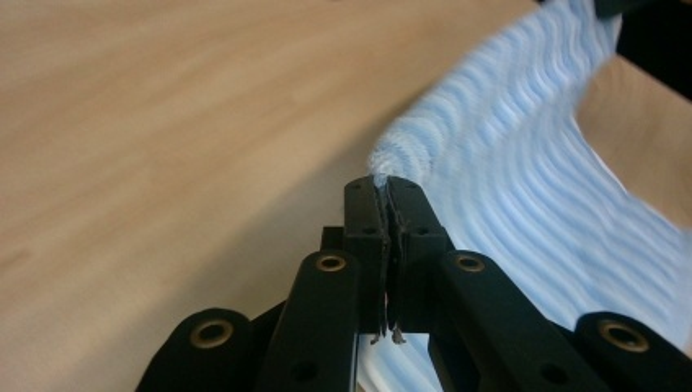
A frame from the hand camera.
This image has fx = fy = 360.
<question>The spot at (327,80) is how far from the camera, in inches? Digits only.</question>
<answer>11.0</answer>
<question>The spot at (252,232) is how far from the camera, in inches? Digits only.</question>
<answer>7.8</answer>
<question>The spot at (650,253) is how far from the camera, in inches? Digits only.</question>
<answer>9.9</answer>
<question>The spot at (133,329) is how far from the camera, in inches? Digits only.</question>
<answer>6.3</answer>
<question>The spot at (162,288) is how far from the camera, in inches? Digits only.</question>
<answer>6.8</answer>
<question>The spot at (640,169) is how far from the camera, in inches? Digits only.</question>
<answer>12.2</answer>
